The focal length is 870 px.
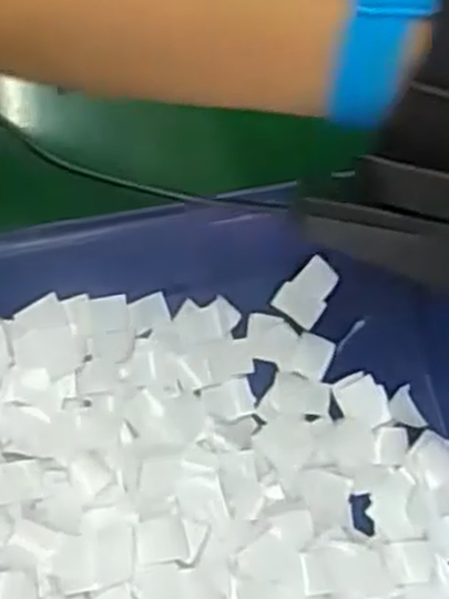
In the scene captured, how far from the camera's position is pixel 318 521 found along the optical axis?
34.6cm

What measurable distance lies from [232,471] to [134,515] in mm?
41

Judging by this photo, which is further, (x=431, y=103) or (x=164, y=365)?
(x=164, y=365)

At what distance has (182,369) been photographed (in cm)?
36.6

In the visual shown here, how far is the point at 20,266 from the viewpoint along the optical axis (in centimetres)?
35.6

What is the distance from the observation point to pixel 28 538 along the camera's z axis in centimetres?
33.0

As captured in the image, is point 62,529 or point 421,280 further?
point 421,280

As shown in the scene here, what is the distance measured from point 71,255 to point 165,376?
0.210 feet

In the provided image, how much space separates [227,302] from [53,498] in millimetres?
109

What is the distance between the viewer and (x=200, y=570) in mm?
336

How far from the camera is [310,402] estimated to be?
0.369m

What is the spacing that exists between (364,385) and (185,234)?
97 millimetres

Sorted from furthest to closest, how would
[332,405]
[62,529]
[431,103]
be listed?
[332,405], [62,529], [431,103]

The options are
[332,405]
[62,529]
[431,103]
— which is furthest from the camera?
[332,405]

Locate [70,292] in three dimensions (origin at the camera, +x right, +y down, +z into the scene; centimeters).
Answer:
(-6.6, -0.3, 36.5)

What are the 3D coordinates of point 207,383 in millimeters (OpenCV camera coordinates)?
(-7, 34, 366)

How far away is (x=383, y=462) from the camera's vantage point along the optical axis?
363mm

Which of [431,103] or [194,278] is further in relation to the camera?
[194,278]

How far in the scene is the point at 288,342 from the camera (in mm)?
378

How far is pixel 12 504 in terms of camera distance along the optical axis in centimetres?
33.5

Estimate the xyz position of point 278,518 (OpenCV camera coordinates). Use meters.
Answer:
(0.020, 0.084, 0.344)

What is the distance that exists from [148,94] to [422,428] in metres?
0.177

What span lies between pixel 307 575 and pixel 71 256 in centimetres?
15.5
